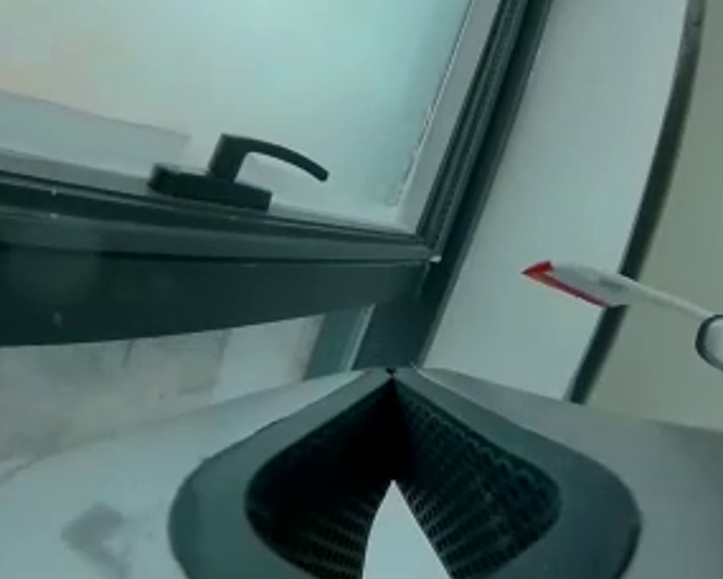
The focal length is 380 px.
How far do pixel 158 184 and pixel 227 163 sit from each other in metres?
0.06

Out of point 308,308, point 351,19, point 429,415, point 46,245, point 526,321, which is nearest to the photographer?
point 429,415

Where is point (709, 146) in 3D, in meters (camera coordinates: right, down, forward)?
(0.548, -0.191, 0.442)

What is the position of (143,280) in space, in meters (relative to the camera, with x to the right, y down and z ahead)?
(-0.168, -0.001, 0.282)

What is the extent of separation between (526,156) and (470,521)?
25.12 inches

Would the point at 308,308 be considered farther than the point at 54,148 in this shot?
Yes

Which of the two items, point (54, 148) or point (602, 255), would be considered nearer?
point (54, 148)

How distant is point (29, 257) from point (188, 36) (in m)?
0.20

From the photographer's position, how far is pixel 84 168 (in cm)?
23.2

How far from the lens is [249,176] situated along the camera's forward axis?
14.29 inches

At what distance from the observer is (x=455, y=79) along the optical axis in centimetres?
55.9

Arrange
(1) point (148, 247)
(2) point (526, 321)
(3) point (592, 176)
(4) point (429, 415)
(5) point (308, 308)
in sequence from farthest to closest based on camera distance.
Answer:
(2) point (526, 321)
(3) point (592, 176)
(5) point (308, 308)
(1) point (148, 247)
(4) point (429, 415)

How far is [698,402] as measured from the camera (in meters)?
0.50

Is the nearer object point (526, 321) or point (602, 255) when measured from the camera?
point (602, 255)

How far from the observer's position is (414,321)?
2.306 ft

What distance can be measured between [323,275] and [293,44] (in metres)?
0.26

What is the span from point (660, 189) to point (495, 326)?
1.163 ft

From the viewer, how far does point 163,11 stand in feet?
0.73

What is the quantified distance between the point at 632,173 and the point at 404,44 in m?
0.41

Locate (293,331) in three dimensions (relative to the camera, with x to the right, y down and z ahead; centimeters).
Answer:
(-9.6, 6.1, 55.4)

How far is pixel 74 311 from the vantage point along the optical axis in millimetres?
244

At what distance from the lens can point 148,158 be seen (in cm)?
27.9

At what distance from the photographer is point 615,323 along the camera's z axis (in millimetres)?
557
